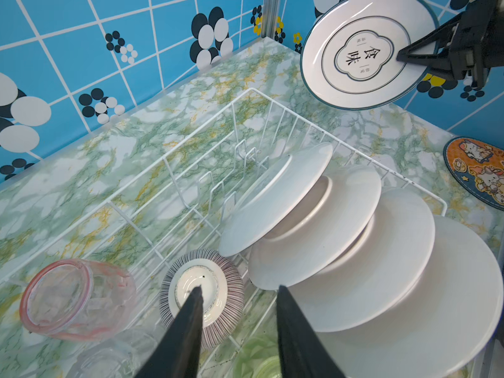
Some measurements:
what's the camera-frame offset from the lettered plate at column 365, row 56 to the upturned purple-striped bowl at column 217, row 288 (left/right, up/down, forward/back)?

Left: 0.241 metres; down: 0.313 metres; back: 0.120 metres

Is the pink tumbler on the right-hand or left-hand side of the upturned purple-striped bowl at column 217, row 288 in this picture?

Left

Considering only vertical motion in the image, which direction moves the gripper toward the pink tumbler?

Down

